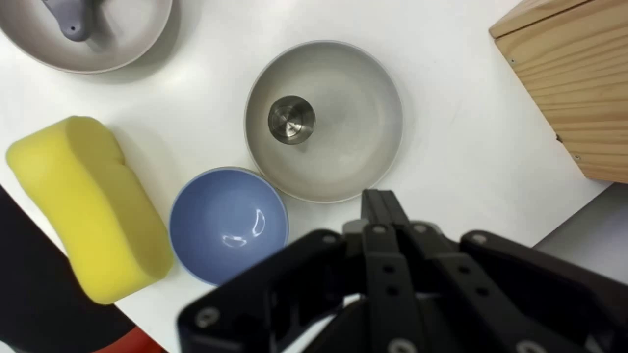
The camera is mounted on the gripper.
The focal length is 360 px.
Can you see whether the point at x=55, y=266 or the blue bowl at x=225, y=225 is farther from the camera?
the point at x=55, y=266
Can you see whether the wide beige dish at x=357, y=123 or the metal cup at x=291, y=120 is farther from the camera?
the wide beige dish
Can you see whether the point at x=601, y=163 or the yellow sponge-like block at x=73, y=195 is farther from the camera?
the point at x=601, y=163
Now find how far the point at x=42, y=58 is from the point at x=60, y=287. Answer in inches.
23 inches
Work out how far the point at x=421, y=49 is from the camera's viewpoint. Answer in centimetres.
54 centimetres
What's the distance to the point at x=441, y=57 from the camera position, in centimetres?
54 centimetres
